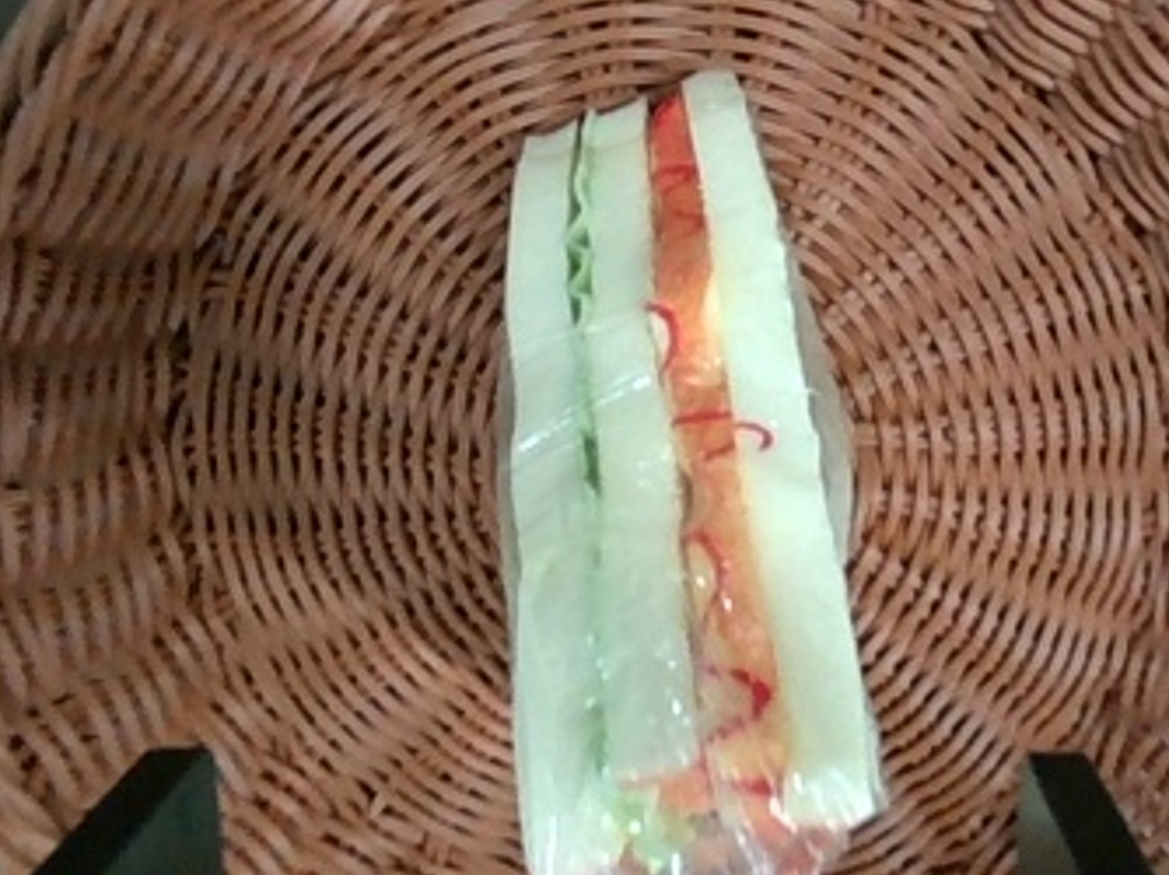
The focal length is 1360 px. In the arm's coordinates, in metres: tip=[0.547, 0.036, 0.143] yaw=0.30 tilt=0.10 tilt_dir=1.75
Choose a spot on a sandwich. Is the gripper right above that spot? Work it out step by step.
Sandwich: pixel (663, 516)
Going straight down, the gripper lands at: (637, 721)
Gap right in the picture ≈ 0.004 m
Gap up in the picture ≈ 0.023 m
Picture right, in the arm's axes = (cos(yaw), sin(yaw)) = (cos(0.30), sin(0.30)) = (0.955, 0.296)
Picture up, in the arm's axes = (-sin(yaw), cos(yaw)) = (-0.296, 0.955)
Move = gap right × picture right + gap up × picture up = 0.004 × (0.955, 0.296) + 0.023 × (-0.296, 0.955) = (-0.003, 0.023) m
Target = tip + move = (0.547, 0.036) + (-0.003, 0.023) = (0.544, 0.059) m
Length of the move = √((-0.003)² + 0.023²) = 0.023 m
Lined up (within 0.02 m)? 0.023 ≥ 0.02, so no
